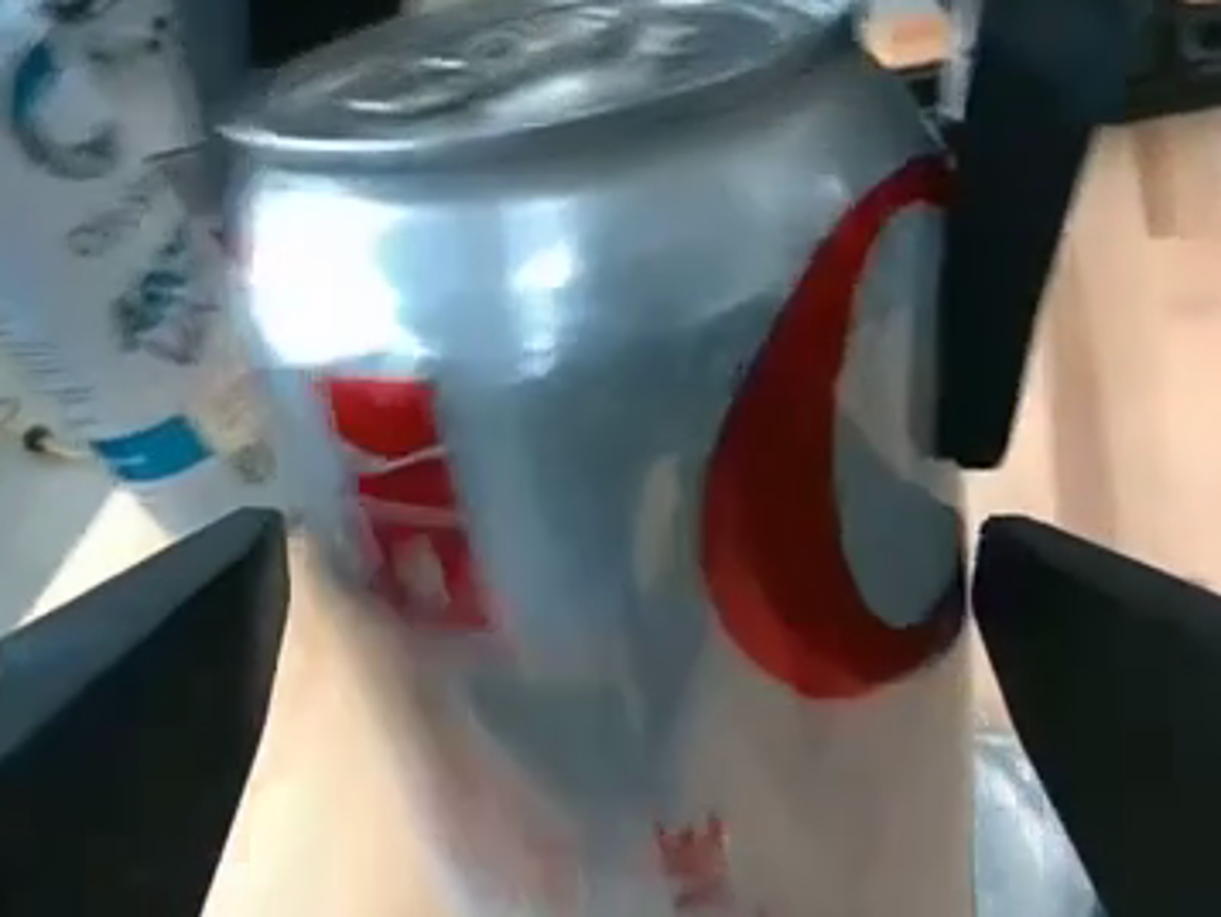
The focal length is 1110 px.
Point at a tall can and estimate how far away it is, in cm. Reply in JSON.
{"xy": [596, 186], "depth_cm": 7.3}
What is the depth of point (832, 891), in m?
0.097
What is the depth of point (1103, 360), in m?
0.439
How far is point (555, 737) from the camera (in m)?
0.089
